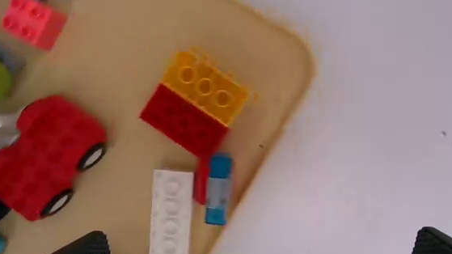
(1) Which way would you flick the red car @ (52, 154), left or right from the camera's view, to shrink its gap to the yellow brick @ (207, 86)?
Solution: Right
(2) On a centred gripper, which side is a bumper pad against the red car @ (52, 154) least needed, left or right?
Solution: Right
